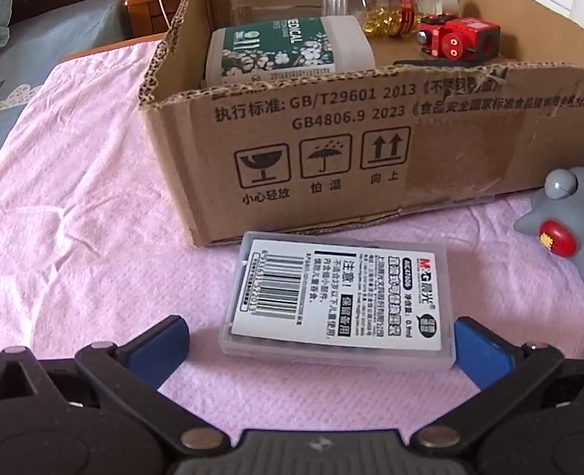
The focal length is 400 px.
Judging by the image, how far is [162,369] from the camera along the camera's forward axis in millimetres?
122

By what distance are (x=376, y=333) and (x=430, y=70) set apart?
0.323 ft

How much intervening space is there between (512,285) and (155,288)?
16.0cm

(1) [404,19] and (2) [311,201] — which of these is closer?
(2) [311,201]

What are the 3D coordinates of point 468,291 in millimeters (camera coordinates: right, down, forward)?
(76, 24, 162)

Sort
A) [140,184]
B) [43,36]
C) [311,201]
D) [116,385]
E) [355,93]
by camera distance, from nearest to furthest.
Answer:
1. [116,385]
2. [355,93]
3. [311,201]
4. [140,184]
5. [43,36]

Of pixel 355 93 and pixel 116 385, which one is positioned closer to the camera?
pixel 116 385

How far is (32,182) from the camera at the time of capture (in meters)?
0.224

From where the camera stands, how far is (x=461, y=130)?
0.495 feet

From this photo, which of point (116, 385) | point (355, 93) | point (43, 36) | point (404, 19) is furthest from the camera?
point (43, 36)

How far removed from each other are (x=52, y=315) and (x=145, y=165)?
0.104 metres

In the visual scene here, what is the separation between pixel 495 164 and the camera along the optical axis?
168 mm

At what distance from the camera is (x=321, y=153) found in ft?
0.492

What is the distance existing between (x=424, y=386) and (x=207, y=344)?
8.5 cm

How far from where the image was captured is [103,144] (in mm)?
243

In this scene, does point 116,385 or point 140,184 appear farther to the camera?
point 140,184

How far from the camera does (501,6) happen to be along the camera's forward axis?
0.260 meters

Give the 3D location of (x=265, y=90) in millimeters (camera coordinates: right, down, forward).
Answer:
(-9, -48, 125)

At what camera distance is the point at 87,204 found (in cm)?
20.4

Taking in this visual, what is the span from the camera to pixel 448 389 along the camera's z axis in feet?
0.444

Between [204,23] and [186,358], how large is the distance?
0.257 m

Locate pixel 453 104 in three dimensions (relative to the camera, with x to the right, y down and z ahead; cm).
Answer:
(6.2, -5.1, 14.0)
